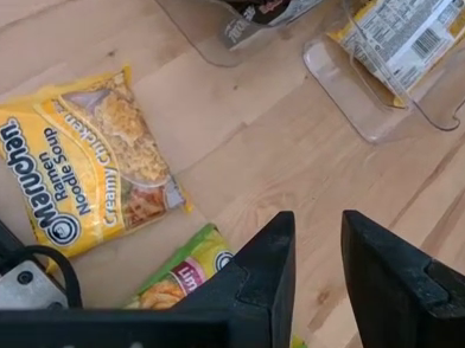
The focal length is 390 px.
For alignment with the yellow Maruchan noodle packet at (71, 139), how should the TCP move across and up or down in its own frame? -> left: 17.1 centimetres, down: 2.7 centimetres
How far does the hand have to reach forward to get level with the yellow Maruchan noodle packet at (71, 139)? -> about 17.7 centimetres
